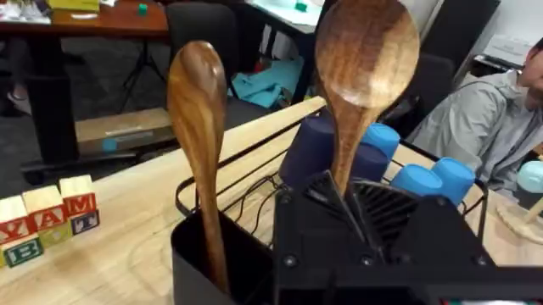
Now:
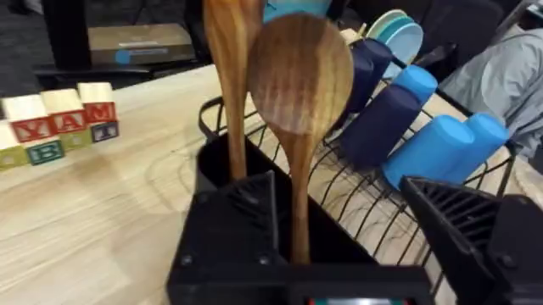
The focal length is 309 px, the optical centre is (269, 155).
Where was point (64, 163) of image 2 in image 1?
[43, 260]
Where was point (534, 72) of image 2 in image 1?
[493, 113]
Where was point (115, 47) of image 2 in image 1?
[102, 136]
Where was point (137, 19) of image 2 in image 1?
[122, 107]
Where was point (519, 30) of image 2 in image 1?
[472, 77]
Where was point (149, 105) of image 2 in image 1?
[130, 190]
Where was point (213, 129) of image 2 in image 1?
[191, 207]
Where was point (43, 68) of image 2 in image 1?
[29, 165]
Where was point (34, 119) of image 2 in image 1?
[13, 220]
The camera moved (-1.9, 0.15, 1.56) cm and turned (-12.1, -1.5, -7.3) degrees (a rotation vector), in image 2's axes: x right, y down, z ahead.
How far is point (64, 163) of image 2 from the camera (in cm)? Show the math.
Same point in image 1: (43, 260)
Lens distortion: small
Without the rotation = (43, 260) rotated by (12.1, 1.5, 7.3) degrees = (56, 163)
Disparity in x = 56 − 64 = -8 px, too small to triangulate
Estimated depth ≈ 32.5 cm
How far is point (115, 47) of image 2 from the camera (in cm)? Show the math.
Same point in image 1: (102, 136)
Lens distortion: small
Without the rotation = (102, 136) rotated by (12.1, 1.5, 7.3) degrees = (113, 48)
Disparity in x = 113 − 115 = -2 px, too small to triangulate
Estimated depth ≈ 157.8 cm
